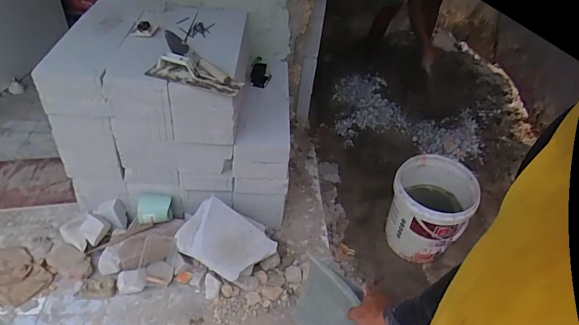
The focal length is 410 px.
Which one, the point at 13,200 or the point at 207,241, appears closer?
the point at 207,241

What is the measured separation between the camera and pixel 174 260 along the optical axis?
1.498m

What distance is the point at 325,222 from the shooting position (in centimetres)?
186.5

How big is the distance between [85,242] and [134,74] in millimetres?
660

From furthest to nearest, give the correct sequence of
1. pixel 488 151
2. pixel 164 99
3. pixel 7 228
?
pixel 488 151 > pixel 7 228 > pixel 164 99

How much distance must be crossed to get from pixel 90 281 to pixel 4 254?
1.223 feet

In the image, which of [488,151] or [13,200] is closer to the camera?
[13,200]

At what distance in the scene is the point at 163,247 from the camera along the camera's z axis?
1.473 meters

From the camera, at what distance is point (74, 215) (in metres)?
1.636

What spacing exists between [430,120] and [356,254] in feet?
3.939

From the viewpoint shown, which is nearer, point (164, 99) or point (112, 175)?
point (164, 99)

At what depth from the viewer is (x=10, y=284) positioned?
1400 mm

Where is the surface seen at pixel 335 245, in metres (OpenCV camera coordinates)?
(0.200, 0.362, 1.778)

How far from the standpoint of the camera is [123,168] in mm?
1490

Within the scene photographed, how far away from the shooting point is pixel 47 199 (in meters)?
1.710

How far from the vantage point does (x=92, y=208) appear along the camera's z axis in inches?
62.83

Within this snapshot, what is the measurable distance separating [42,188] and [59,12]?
3.691 ft

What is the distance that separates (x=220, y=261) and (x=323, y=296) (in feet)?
1.706

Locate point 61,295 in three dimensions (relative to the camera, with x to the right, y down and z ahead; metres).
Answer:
(-0.784, 0.458, 1.405)

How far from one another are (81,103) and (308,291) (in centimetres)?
88.1

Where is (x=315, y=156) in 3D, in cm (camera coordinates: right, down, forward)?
(14.1, -3.2, 219.6)

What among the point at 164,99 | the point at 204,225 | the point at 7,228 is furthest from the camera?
the point at 7,228

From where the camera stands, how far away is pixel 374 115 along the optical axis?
2497 millimetres
